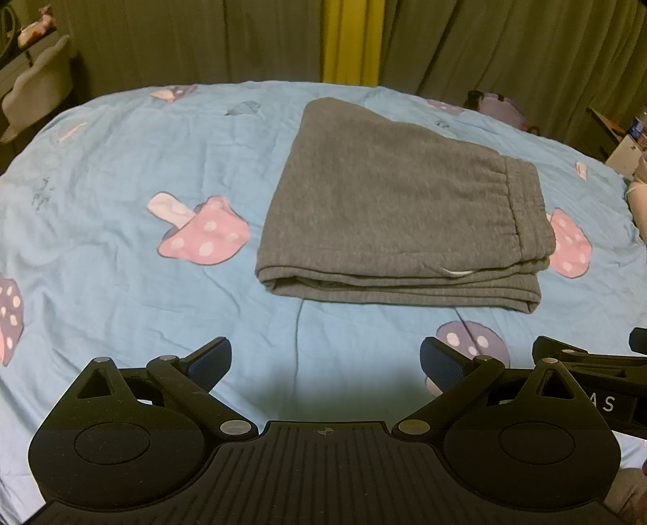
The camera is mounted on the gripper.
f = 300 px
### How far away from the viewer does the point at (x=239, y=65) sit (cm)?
109.0 centimetres

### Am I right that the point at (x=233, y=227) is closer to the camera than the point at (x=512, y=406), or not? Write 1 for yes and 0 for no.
0

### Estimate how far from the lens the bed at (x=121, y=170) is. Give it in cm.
39.9 centimetres

